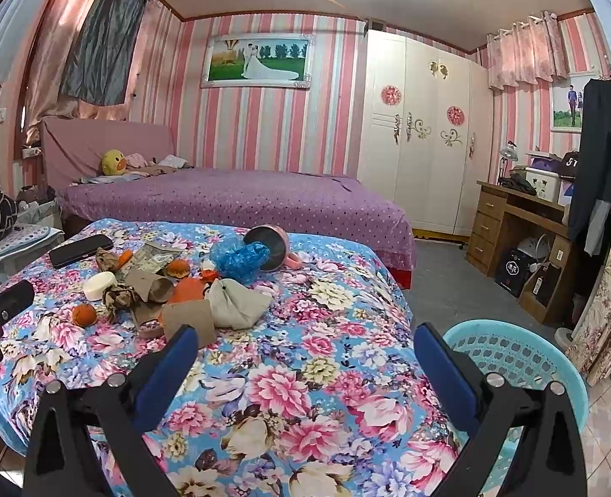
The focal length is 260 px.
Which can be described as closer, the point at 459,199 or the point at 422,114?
the point at 422,114

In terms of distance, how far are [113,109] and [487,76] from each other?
3954 millimetres

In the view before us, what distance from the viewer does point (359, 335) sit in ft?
0.98

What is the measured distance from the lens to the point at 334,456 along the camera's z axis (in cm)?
15.5

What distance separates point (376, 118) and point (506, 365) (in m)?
2.43

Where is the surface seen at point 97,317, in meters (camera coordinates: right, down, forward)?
(-0.275, 0.091, 0.256)

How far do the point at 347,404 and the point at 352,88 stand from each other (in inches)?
127.30

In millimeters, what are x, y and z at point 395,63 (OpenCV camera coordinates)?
(903, -1857, 2025)

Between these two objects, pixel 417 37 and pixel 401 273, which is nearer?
pixel 401 273

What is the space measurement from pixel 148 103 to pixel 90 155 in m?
1.22

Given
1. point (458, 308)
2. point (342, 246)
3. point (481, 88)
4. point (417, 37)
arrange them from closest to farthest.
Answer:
point (342, 246) < point (458, 308) < point (481, 88) < point (417, 37)

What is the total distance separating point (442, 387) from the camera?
0.07 metres

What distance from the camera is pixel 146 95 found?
7.069 ft

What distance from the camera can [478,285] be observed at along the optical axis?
163.1 centimetres

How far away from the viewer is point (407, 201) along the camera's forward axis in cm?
249.7

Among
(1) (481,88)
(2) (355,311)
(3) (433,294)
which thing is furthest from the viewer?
(1) (481,88)

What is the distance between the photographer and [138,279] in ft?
0.95

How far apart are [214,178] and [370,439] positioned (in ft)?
6.34

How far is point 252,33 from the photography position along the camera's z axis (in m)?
2.36

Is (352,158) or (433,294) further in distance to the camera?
(352,158)

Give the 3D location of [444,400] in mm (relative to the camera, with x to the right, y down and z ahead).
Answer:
(48, 52, 69)

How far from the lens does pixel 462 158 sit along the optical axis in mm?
2325

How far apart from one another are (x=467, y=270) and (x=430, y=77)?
1.98m
